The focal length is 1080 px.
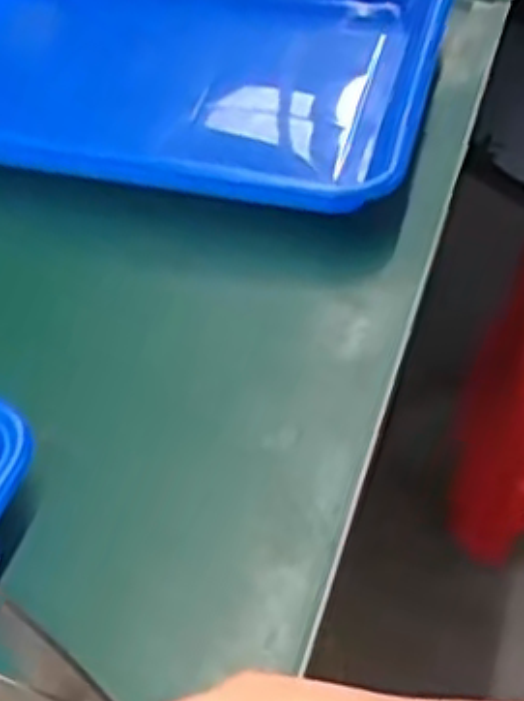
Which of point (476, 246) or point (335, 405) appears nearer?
point (335, 405)

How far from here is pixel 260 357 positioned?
0.512m

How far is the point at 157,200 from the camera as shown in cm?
59.8

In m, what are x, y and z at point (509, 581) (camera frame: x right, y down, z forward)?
(0.287, 0.270, 1.277)

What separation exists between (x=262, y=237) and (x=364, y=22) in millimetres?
207

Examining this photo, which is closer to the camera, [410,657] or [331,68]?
[331,68]

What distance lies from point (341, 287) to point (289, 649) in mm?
205

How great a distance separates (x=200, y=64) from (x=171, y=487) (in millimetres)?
380

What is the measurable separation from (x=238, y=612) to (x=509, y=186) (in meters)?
0.733

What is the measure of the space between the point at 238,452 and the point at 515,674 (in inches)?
37.67

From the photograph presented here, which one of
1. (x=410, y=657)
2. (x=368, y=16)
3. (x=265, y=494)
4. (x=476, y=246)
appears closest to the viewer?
(x=265, y=494)

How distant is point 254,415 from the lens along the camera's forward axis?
1.571 ft

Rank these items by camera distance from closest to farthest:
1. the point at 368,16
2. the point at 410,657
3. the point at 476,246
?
1. the point at 368,16
2. the point at 476,246
3. the point at 410,657

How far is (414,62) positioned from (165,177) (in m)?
0.201

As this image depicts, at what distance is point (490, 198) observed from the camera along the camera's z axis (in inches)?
43.85

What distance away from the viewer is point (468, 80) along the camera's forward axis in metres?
0.685

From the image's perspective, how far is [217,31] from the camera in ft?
2.435

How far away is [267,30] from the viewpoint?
2.414 feet

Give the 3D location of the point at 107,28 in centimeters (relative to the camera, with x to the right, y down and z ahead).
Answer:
(-10.7, -22.0, 76.2)

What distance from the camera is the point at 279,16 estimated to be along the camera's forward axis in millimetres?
728

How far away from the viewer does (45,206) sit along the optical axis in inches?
23.64

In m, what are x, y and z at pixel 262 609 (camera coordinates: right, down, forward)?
(0.000, 0.096, 0.398)

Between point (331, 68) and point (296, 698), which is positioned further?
point (331, 68)
